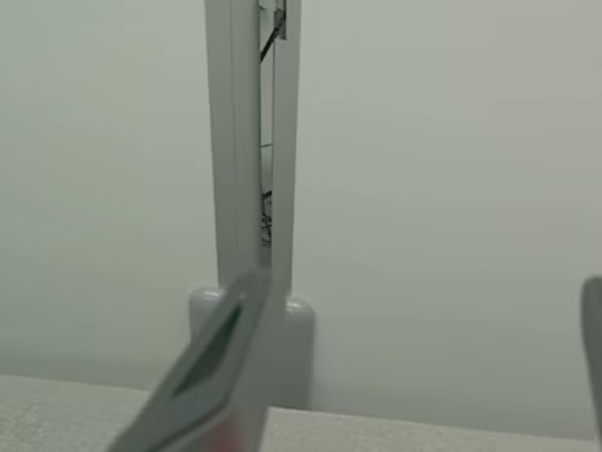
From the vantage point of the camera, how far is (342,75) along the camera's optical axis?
562 mm

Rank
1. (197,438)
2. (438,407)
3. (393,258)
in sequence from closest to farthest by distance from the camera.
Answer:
(197,438), (393,258), (438,407)

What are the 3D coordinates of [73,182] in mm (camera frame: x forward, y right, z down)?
(658, -178, -35)

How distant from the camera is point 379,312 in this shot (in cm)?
66.7

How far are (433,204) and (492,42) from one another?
0.450 ft

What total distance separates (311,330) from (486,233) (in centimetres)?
18.5

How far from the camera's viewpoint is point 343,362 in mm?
708

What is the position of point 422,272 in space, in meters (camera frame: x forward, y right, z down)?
(0.635, 0.103, 0.039)

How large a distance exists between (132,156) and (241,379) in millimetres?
566

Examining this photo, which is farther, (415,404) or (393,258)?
(415,404)

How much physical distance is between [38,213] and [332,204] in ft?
0.812

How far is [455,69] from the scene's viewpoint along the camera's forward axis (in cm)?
53.9

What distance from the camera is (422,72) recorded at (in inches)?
21.49

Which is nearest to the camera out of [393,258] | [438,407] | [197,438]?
[197,438]

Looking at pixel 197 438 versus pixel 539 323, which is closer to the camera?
pixel 197 438

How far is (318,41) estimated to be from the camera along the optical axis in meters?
0.552

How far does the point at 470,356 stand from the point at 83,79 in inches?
15.31

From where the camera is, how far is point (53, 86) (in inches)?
24.29

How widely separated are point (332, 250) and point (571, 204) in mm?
200

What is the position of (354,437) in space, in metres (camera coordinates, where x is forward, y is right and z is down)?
(0.387, 0.028, 0.108)

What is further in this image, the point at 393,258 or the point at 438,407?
the point at 438,407

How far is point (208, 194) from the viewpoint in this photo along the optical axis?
64.1 cm

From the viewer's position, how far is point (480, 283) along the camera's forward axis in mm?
627
